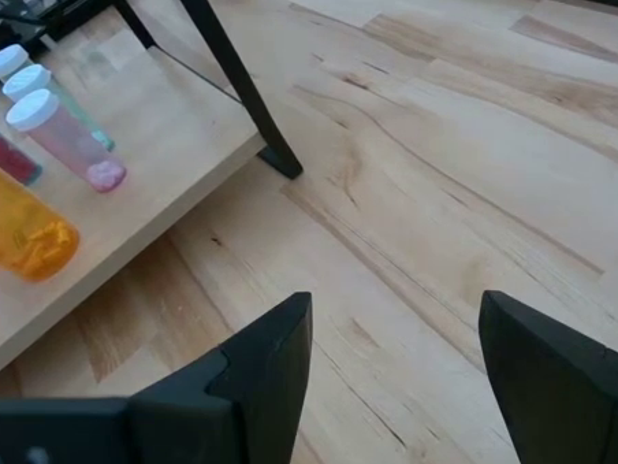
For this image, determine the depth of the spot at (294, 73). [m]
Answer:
About 0.372 metres
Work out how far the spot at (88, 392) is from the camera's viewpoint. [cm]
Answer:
About 26.3 centimetres
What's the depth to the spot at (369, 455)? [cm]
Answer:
About 18.5 centimetres
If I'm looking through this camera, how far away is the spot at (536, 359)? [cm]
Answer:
About 7.4 centimetres
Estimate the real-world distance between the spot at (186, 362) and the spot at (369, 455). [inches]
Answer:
About 4.5 inches
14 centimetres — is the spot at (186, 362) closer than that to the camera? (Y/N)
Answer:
N
